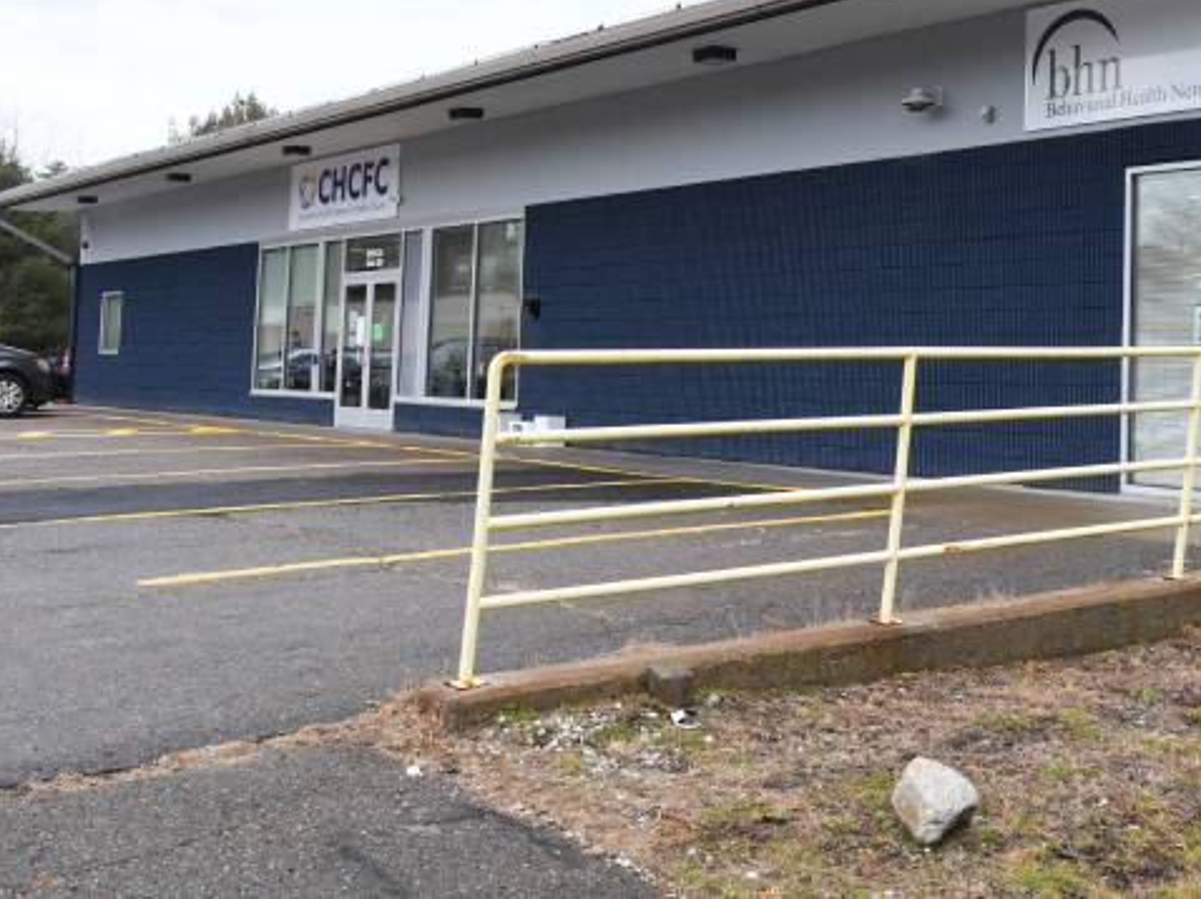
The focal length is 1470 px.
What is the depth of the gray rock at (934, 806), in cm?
406.2
